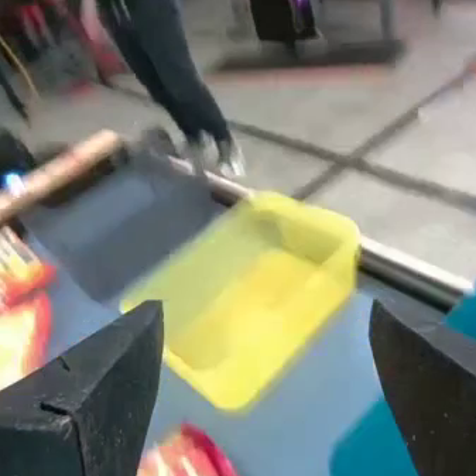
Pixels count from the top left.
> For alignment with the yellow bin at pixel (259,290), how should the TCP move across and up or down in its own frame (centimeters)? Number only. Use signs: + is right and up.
(1.0, -14.1)
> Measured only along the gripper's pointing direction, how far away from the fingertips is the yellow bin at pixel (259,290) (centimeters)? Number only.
30.9
